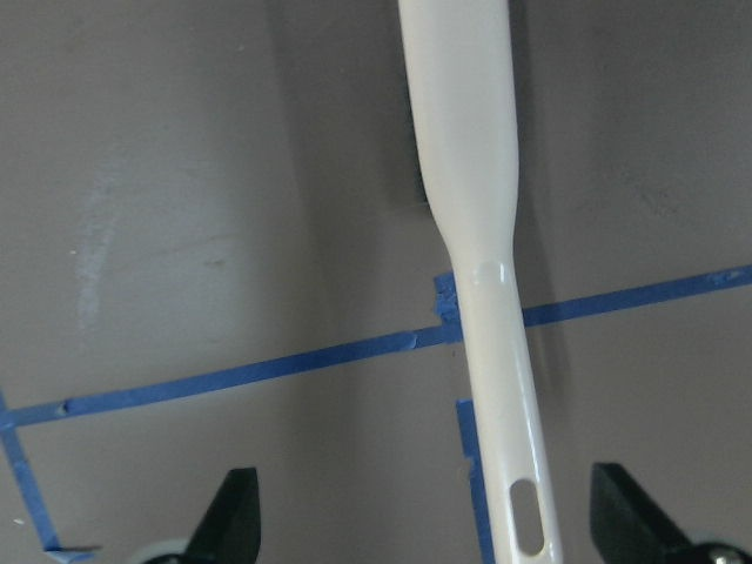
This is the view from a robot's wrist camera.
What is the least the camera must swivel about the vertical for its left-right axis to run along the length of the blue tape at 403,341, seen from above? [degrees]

12

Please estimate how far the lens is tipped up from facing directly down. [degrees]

13

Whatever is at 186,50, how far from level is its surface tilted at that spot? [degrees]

0

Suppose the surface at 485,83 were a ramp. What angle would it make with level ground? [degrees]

10

